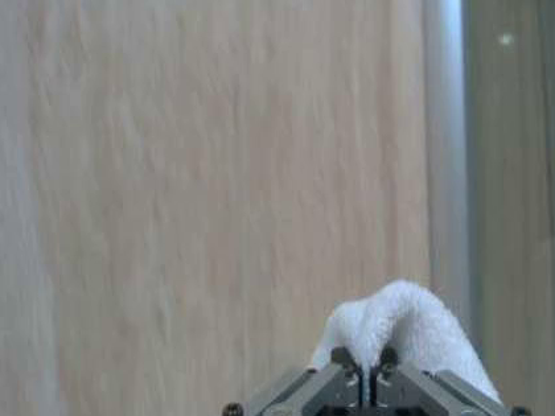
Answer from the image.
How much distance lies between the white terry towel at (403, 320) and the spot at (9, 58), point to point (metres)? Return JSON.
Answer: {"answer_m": 0.156}
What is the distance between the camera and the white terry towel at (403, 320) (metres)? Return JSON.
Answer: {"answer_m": 0.164}
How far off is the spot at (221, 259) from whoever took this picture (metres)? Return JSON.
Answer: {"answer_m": 0.218}
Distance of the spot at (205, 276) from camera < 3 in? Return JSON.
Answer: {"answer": false}
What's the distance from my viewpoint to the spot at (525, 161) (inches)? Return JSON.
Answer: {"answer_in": 13.4}
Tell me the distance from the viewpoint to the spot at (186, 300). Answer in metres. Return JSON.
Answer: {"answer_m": 0.204}
